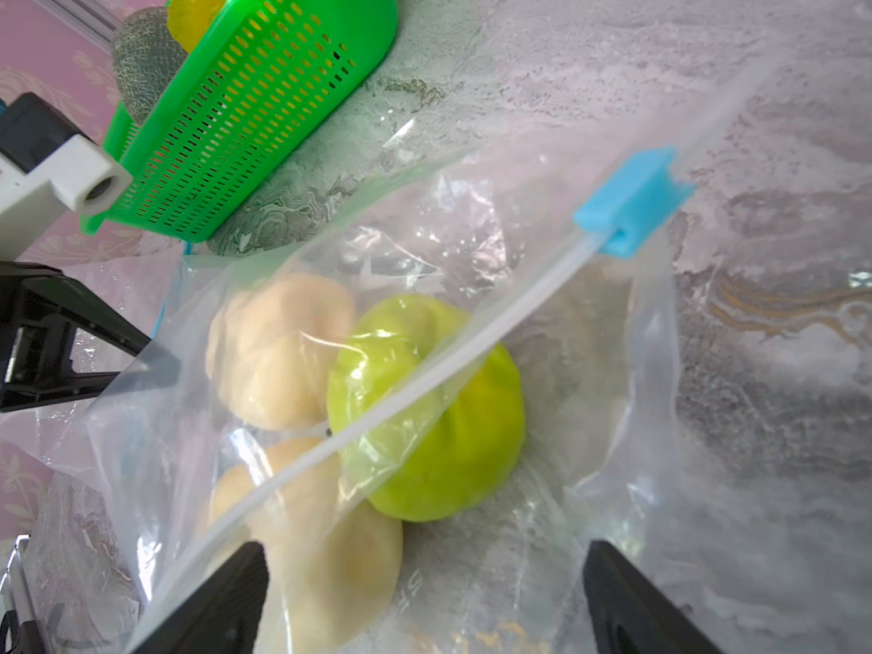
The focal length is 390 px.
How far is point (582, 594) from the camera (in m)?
0.12
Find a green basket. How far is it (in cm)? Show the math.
Location: (279, 61)
Edges: (184, 62), (283, 159)
Apparent size = √((283 - 184)² + (159 - 62)²) = 139 px
Actual size ≈ 10.0 cm
Depth = focal length × actual size / apparent size = 390 × 10.0 / 139 = 28.1 cm
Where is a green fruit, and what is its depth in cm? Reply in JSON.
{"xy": [469, 425], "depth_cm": 11.8}
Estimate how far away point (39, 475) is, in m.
0.59
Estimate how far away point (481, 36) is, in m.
0.24
